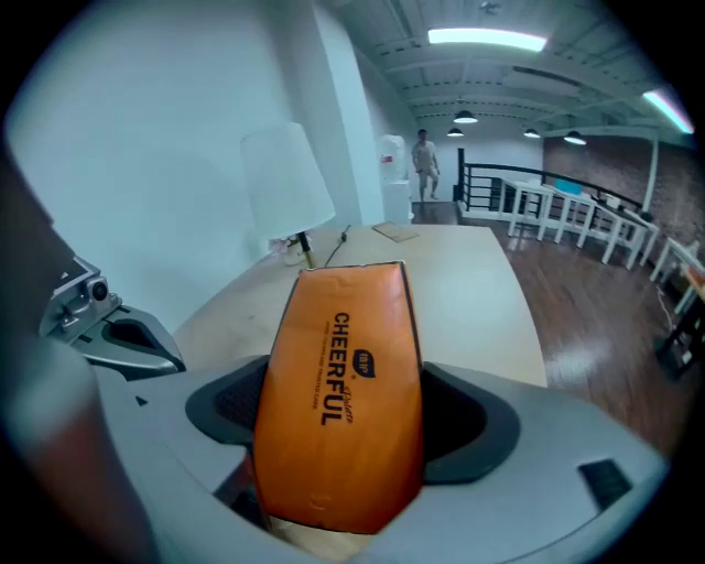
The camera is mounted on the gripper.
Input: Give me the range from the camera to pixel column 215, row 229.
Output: Around 54.3 cm.
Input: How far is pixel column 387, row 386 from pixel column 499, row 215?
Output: Around 332.8 cm.
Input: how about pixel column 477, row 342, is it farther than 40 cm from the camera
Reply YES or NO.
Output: NO
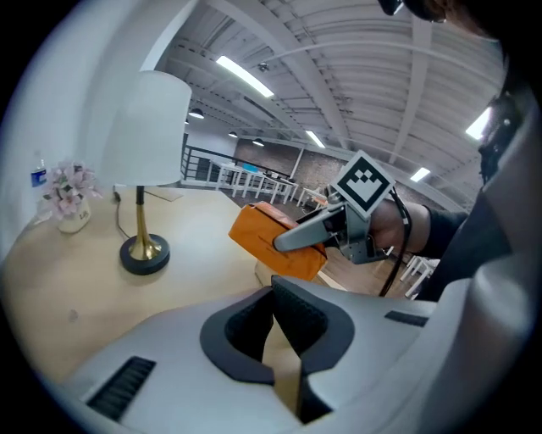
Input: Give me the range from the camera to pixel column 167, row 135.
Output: Around 14.8 cm.
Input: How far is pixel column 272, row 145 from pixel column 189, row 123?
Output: Around 334.2 cm.
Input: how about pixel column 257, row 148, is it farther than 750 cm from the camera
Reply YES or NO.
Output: NO
